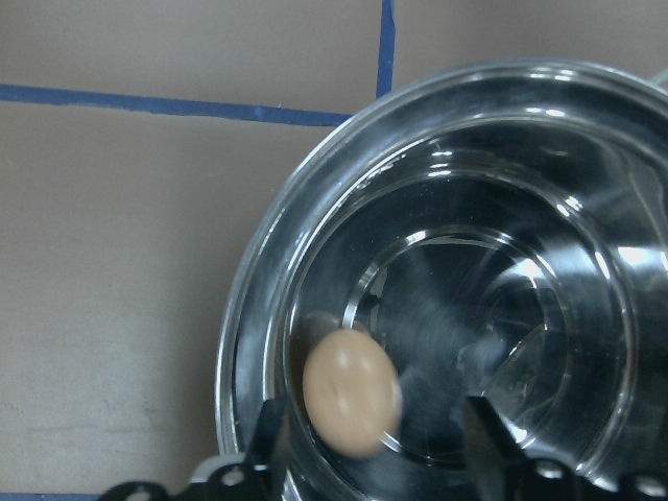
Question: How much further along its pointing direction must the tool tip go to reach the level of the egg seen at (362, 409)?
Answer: 8.2 cm

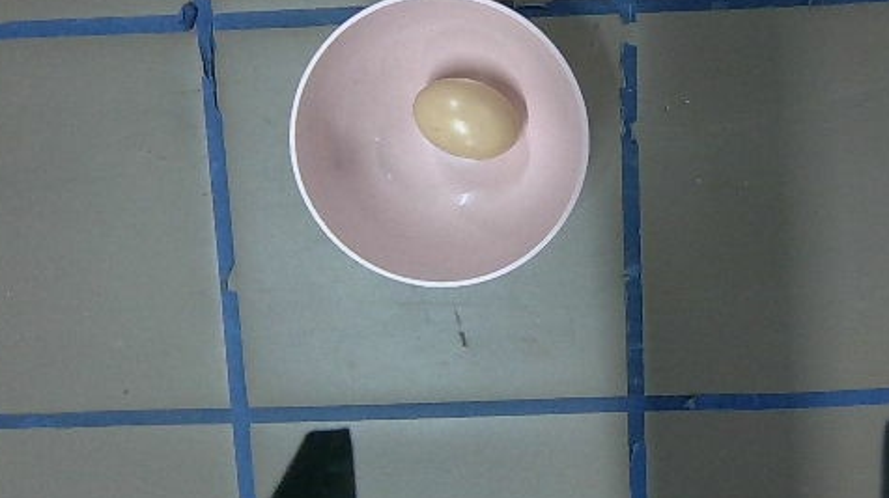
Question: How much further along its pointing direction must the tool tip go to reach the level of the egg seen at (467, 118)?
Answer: 30.4 cm

